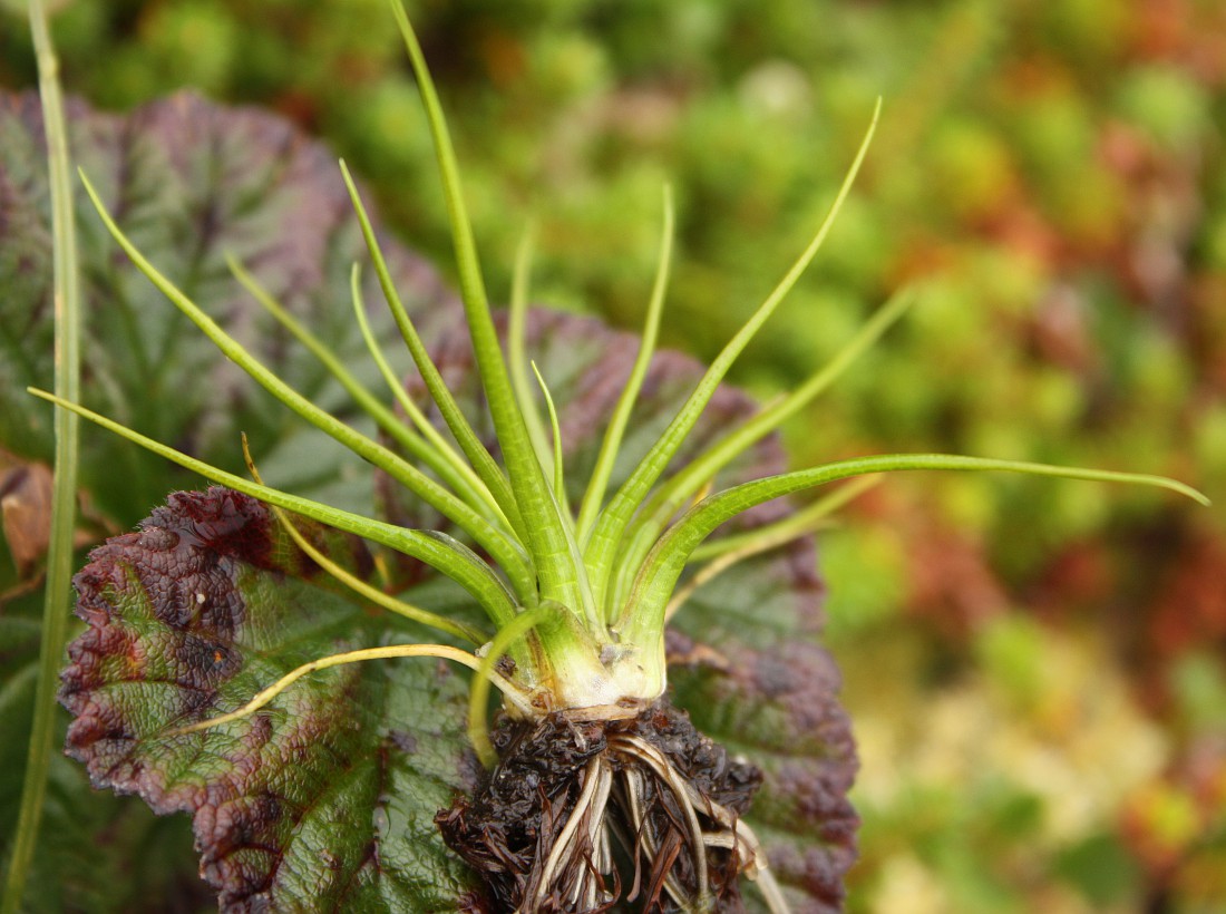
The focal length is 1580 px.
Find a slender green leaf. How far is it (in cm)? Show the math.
Location: (785, 484)
Edge pixels: (648, 557), (1192, 488)
Size in pixels = √((1192 − 648)² + (557 − 488)²) = 548 px
Physical size ≈ 4.2 cm
Distance = focal length × physical size ÷ size in pixels = 1580 × 4.2 ÷ 548 = 12.1 cm
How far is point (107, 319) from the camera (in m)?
0.15
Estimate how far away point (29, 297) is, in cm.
14.1
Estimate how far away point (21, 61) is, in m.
0.18
